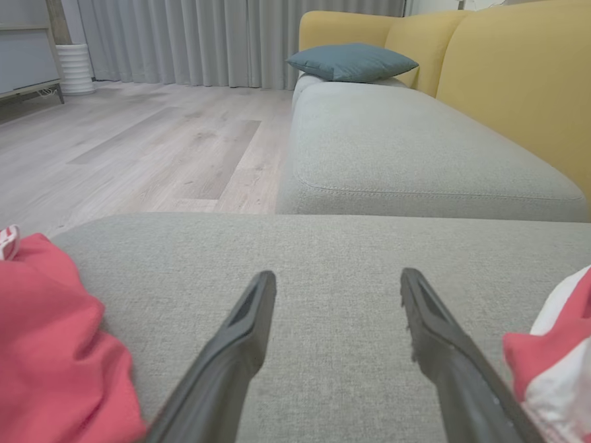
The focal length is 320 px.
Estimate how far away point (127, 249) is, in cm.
28.1
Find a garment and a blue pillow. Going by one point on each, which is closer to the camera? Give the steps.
Garment: at (26, 407), depth ≈ 13.7 cm
Blue pillow: at (358, 61), depth ≈ 143.8 cm
Comparison: 13.7 < 143.8
Answer: garment
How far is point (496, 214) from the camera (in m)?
0.53
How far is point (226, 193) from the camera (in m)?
1.21
